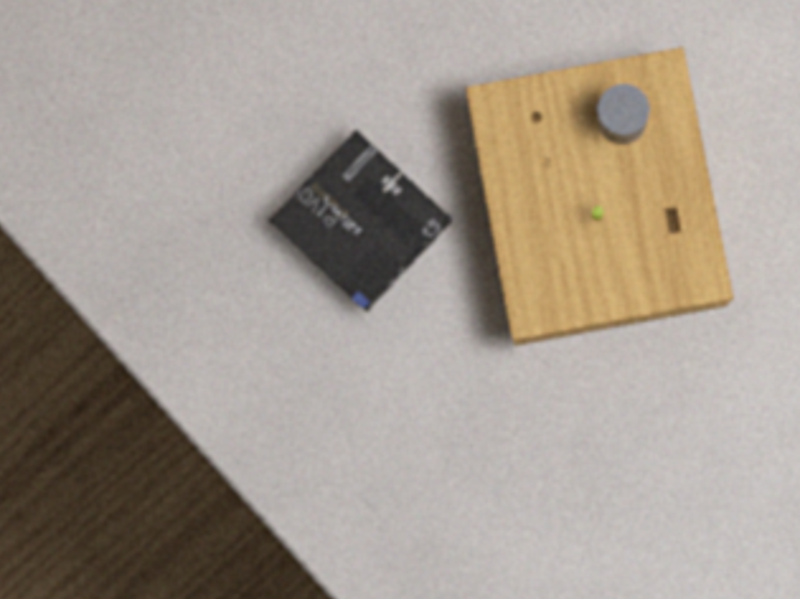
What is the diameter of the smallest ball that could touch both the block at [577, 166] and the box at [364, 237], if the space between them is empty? 18 mm
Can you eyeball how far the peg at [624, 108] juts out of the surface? 30 mm
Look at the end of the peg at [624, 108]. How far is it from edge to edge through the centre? 23 mm
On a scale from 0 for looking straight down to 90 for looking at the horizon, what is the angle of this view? 7 degrees
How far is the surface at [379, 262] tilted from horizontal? 1 degree
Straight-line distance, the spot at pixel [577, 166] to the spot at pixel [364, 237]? 108 mm
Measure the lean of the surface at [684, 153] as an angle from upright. 90 degrees
